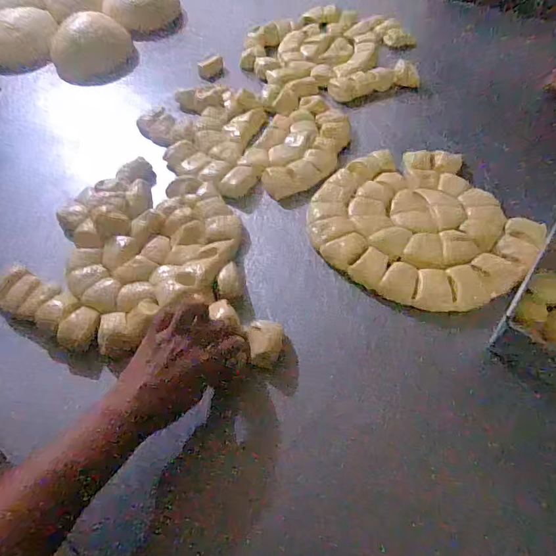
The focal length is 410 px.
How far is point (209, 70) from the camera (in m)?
0.763
